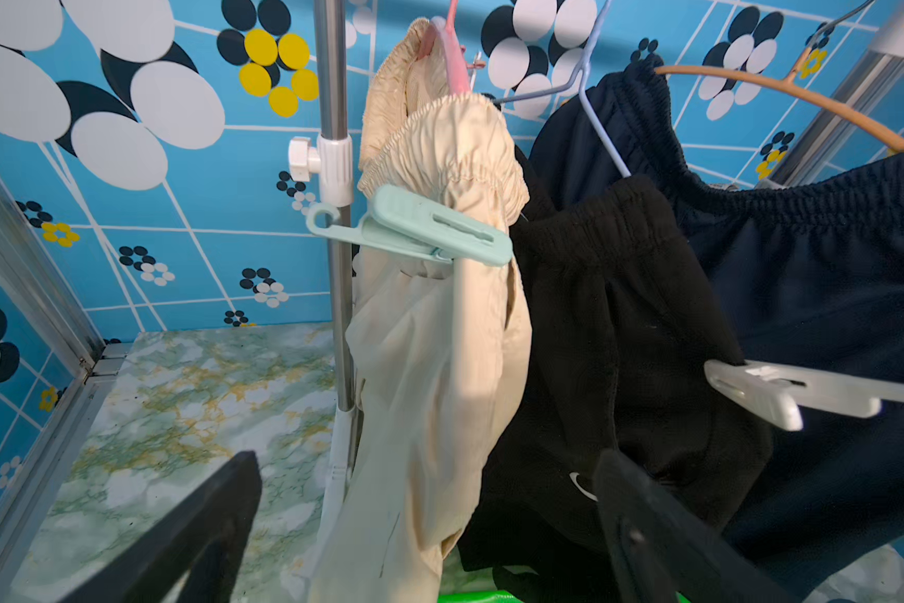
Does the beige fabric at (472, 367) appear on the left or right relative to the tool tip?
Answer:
right
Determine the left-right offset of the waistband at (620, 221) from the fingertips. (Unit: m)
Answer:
0.119 m to the right
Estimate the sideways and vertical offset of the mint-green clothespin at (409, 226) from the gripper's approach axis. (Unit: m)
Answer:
0.004 m to the left; 0.043 m up
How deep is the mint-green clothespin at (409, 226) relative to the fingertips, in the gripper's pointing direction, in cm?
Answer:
roughly 6.2 cm
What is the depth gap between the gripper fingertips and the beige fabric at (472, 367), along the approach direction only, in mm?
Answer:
roughly 46 mm
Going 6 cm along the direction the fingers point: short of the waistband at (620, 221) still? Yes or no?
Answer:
yes
